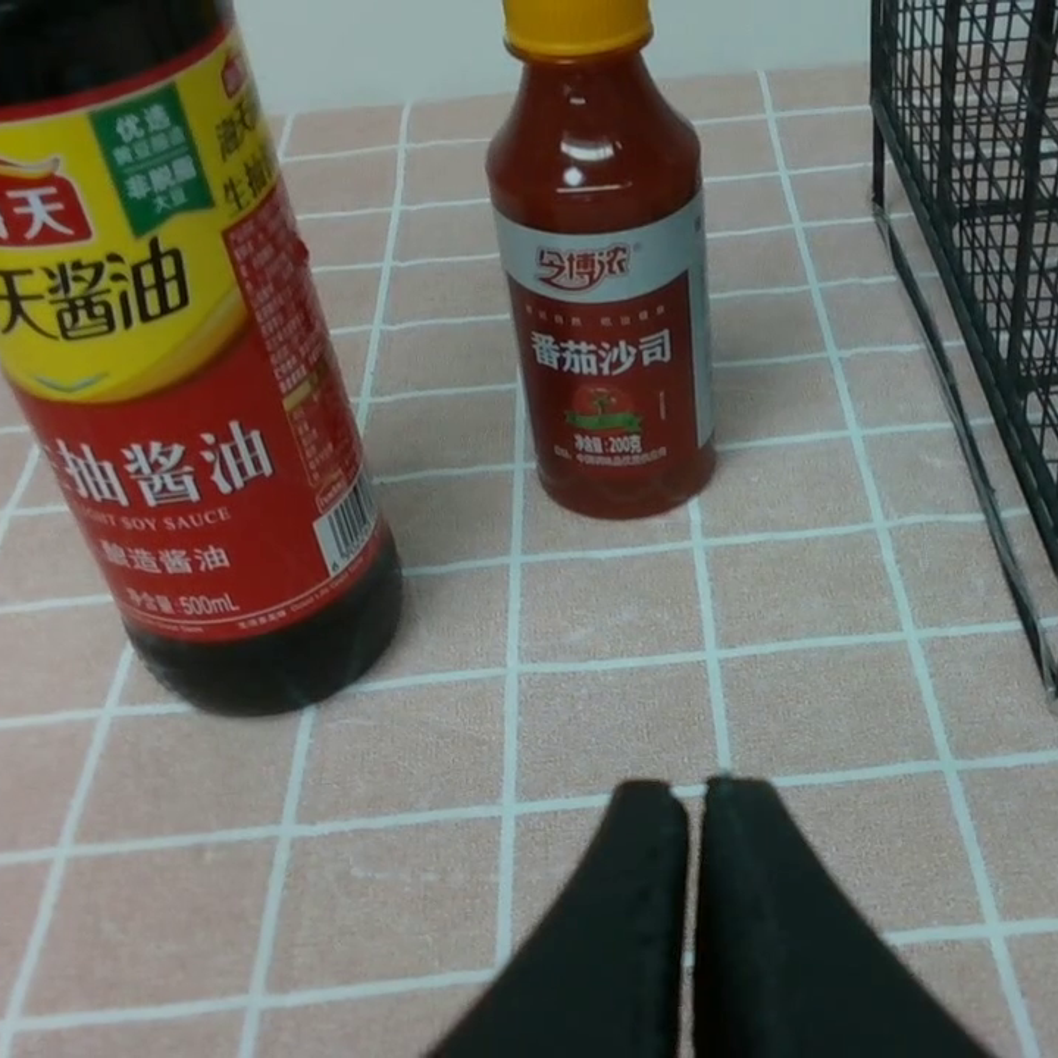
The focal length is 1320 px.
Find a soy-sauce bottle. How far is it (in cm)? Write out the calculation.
Location: (146, 382)
Edge pixels: (7, 381), (300, 238)
Apparent size = √((300 − 7)² + (381 − 238)²) = 326 px
True size ≈ 5.9 cm
Distance from the camera = focal length × true size ÷ apparent size = 1320 × 5.9 ÷ 326 = 23.9 cm
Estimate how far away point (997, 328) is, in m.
0.354
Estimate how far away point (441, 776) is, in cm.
29.3
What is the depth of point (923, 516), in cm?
34.5
